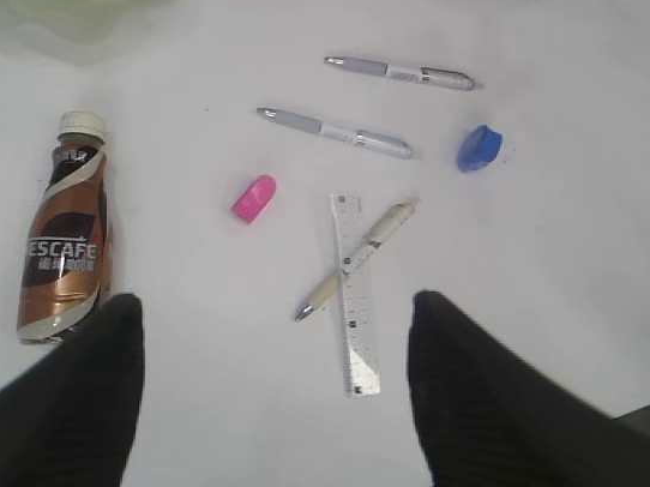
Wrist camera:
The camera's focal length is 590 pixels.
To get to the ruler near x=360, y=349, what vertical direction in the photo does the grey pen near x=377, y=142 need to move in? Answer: down
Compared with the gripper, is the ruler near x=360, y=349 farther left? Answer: Nope.
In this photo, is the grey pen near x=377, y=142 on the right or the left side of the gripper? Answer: right
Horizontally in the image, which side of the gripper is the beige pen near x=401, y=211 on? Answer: right
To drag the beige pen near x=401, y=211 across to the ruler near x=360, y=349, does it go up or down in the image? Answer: down
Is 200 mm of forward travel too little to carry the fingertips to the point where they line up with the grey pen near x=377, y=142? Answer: Yep.
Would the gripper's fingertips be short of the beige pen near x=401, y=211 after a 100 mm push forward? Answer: Yep.
